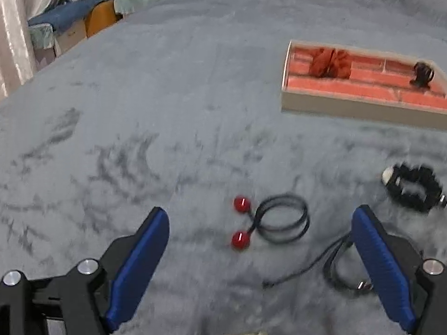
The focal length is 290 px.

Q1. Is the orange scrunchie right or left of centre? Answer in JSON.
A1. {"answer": "right"}

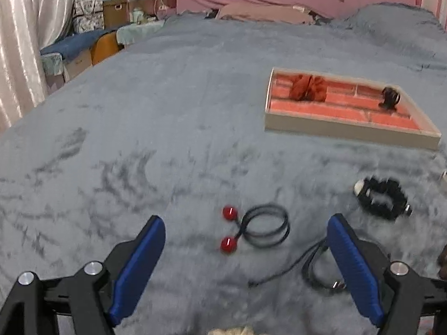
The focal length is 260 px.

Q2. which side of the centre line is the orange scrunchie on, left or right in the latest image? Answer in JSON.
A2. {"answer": "right"}

